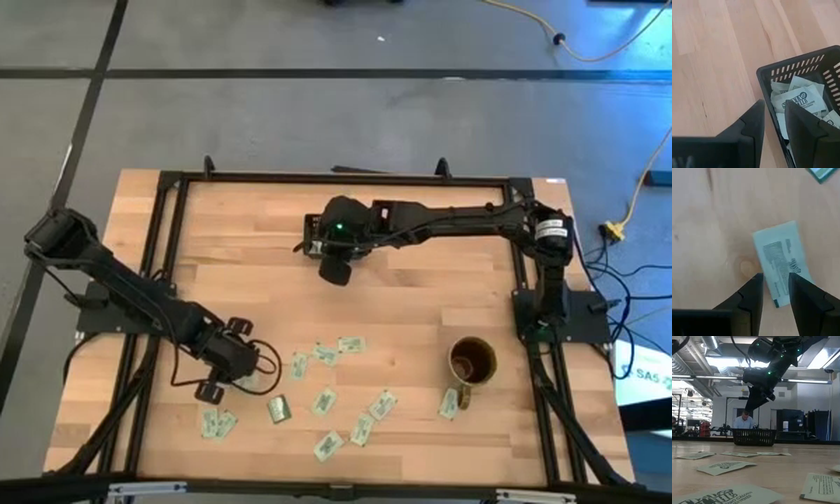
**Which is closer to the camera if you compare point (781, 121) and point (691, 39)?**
point (781, 121)

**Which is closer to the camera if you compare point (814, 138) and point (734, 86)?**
point (814, 138)

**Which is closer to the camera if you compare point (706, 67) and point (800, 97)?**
point (800, 97)

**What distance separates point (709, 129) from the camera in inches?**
8.3 inches

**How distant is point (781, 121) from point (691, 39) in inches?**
7.5 inches

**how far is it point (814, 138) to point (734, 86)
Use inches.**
6.9 inches

